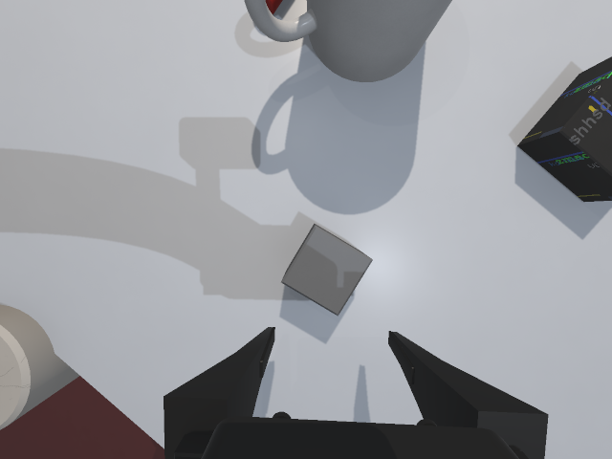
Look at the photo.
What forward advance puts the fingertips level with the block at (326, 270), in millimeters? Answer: Roughly 11 mm.
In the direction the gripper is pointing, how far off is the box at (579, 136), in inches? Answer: Around 0.9 in to go.
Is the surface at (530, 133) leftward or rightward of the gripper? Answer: Right, that's it.
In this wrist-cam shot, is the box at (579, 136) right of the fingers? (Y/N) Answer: Y.
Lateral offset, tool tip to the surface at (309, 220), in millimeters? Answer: 13 mm left, approximately.
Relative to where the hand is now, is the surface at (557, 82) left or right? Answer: Pretty sure it's right.
